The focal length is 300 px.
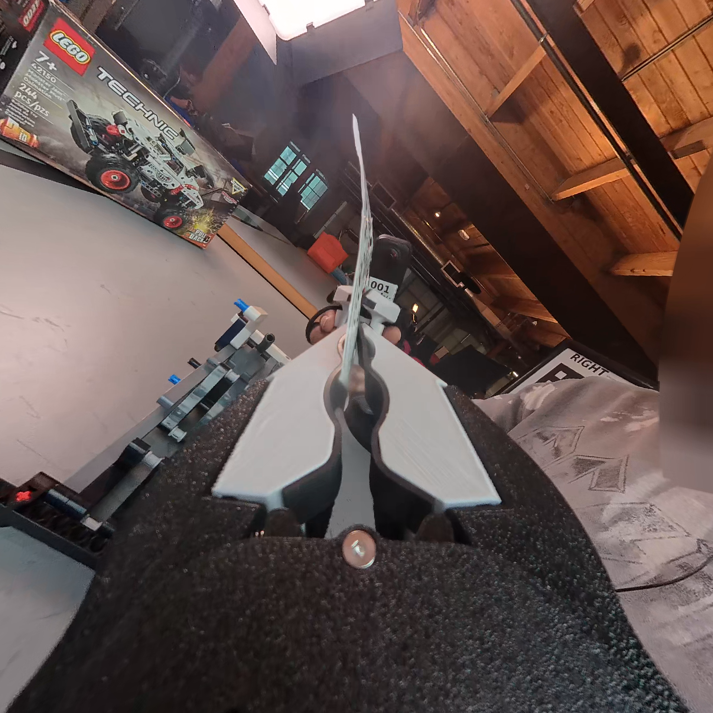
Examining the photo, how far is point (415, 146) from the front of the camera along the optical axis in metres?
3.708

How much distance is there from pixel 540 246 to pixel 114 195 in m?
4.512

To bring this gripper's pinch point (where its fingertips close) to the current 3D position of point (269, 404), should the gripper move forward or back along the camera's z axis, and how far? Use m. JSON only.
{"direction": "back", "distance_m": 0.065}

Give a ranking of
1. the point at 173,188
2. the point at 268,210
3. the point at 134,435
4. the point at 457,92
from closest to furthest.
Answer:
the point at 134,435 → the point at 173,188 → the point at 457,92 → the point at 268,210

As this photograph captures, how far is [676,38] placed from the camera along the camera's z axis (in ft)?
6.511

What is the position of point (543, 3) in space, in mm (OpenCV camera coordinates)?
(1247, -2359, 1999)

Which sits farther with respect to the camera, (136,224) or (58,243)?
(136,224)

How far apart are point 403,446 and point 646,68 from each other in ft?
12.205

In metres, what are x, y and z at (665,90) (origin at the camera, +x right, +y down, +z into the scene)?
(2.309, -1.984, 2.234)

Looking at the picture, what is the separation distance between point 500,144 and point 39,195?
4.427 meters

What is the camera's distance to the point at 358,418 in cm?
43.4

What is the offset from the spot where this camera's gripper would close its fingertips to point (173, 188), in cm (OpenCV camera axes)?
(-26.8, -23.1, 28.5)

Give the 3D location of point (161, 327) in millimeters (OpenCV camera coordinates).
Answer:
(-182, -27, 280)

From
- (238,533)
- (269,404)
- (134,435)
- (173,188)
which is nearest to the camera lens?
(238,533)

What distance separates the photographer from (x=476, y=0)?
108.91 inches

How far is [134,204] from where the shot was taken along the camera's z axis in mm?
422

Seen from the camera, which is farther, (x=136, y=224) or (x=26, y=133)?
(x=136, y=224)

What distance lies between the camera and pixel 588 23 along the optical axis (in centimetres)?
224.1

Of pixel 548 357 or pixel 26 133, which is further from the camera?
pixel 548 357

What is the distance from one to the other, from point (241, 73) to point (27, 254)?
14.116 feet

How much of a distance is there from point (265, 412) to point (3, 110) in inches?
18.46

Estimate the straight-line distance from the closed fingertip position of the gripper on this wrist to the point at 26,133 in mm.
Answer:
445

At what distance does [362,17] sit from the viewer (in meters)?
0.521

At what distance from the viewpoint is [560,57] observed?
91.79 inches

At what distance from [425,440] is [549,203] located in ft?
15.329

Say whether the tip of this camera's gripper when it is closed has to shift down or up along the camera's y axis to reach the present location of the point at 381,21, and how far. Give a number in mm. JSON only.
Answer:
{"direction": "up", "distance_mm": 559}

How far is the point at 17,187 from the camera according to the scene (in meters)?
0.274
